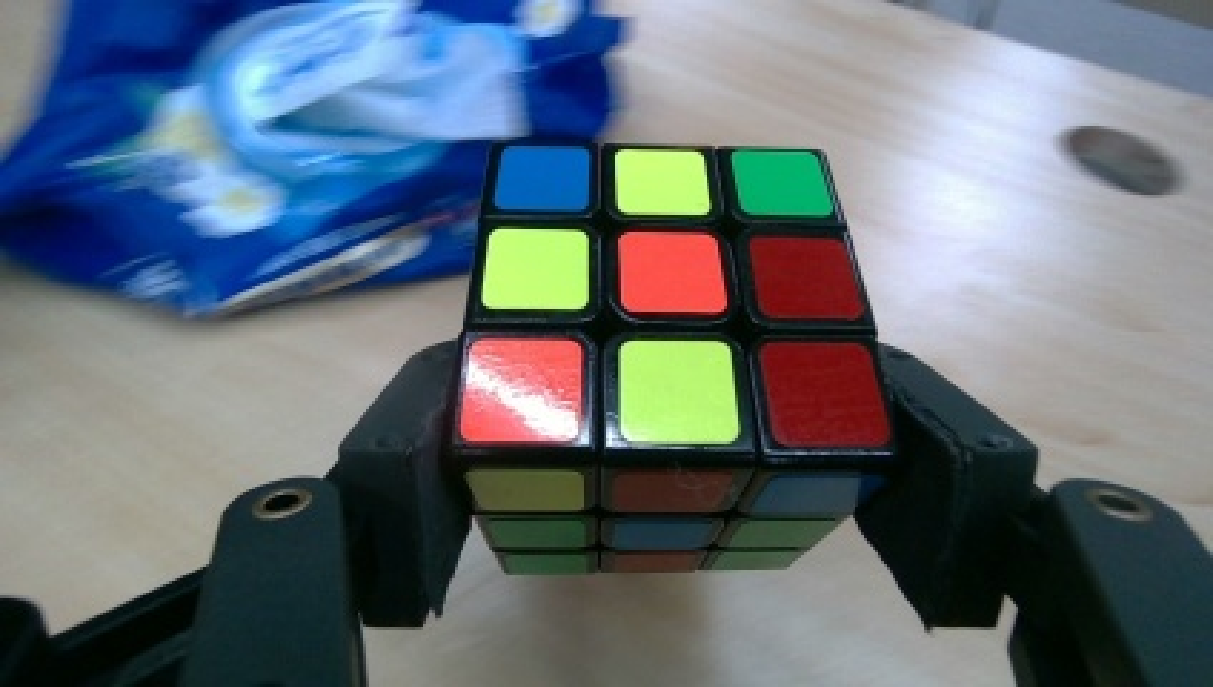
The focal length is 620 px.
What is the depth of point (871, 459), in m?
0.07
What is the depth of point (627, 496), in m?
0.08
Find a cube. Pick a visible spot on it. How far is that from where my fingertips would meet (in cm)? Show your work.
Where the fingertips would meet: pixel (654, 379), depth ≈ 11.2 cm
Cube: pixel (668, 287), depth ≈ 8.4 cm
Ahead = object depth - fingertip depth = 8.4 - 11.2 = -2.8 cm
Right of the fingertips ≈ 0.0 cm
Down from the fingertips ≈ -1.4 cm
Straight-line distance = sqrt(ahead^2 + right^2 + down^2) = sqrt((-2.8)^2 + 0.0^2 + (-1.4)^2) = 3.1 cm
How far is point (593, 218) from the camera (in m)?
0.09
